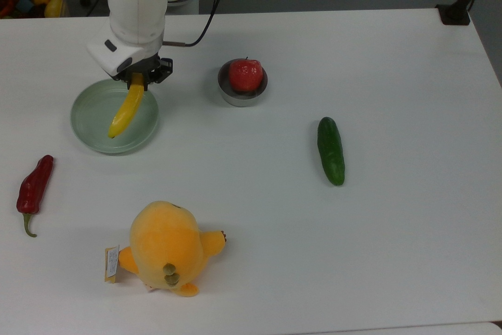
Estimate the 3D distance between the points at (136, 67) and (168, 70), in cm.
8.1
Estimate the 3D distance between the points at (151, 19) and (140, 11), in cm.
2.5
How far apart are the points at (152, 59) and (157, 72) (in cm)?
10.8
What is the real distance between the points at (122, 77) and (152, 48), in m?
0.173
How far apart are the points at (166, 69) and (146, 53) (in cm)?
11.4
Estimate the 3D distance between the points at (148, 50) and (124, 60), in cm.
4.3
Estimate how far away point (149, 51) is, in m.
0.681
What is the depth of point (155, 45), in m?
0.677
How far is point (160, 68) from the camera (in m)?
0.801
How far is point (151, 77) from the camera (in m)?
0.837
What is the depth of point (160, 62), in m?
0.789
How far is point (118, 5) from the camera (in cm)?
57.5
